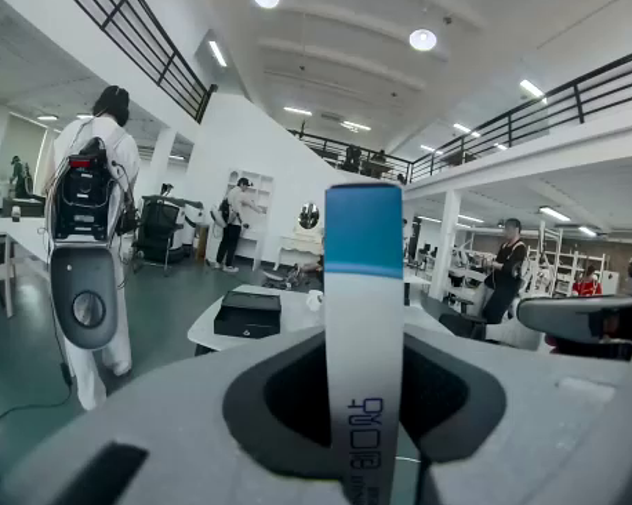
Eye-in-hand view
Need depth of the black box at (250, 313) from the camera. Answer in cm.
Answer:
Roughly 87cm.
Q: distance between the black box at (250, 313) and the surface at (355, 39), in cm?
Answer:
Roughly 701cm.
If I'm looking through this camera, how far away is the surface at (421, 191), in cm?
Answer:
Roughly 496cm.
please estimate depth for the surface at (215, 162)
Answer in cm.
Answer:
Roughly 422cm.
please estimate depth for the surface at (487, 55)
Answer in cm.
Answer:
Roughly 249cm.
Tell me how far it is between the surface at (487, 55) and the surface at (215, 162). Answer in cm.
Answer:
Roughly 696cm.
